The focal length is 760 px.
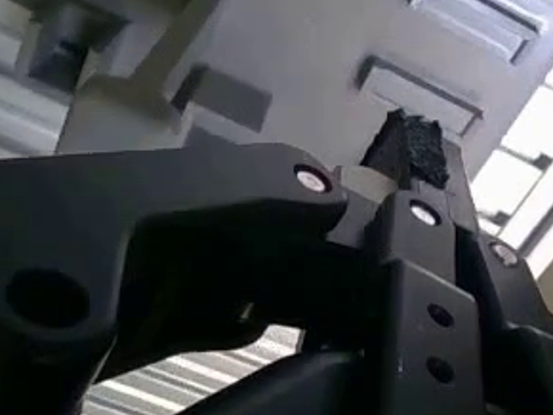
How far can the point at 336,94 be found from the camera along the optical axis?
1.153 feet

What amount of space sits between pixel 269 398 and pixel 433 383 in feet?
0.057

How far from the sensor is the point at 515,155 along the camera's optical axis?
366 millimetres

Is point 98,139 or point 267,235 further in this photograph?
point 98,139

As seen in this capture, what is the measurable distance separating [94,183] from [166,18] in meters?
0.269

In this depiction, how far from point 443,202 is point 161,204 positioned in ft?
0.178

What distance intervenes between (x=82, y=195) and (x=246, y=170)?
0.99 inches

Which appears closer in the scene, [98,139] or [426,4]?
[98,139]

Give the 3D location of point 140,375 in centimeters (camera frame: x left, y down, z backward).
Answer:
(8.2, 10.4, -48.3)

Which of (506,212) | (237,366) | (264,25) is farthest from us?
(237,366)

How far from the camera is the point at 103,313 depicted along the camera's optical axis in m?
0.073

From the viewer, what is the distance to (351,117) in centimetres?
35.7

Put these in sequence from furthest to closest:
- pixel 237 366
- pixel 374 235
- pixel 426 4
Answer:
pixel 237 366
pixel 426 4
pixel 374 235

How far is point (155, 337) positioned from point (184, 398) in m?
0.406

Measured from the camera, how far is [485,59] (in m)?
0.330

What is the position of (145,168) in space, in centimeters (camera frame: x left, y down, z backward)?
(1.6, -0.5, -9.7)

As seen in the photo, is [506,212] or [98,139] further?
[506,212]

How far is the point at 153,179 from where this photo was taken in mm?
95

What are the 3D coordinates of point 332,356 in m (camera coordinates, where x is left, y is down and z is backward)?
(-0.007, 0.018, -0.089)

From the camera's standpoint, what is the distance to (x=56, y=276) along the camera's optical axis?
0.076m

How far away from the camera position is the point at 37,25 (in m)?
0.317

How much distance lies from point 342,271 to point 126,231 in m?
0.036

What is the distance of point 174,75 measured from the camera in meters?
0.253
